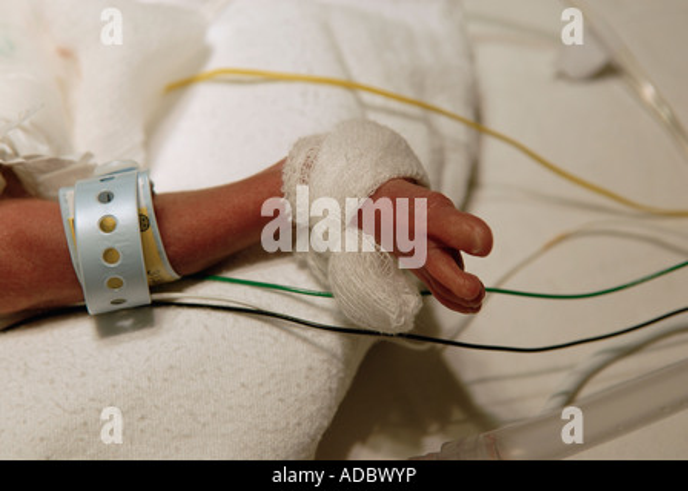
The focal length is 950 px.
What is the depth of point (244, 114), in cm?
21.5
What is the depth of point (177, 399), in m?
0.181
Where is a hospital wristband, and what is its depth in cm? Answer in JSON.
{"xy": [114, 238], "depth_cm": 17.1}
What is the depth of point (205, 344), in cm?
18.4
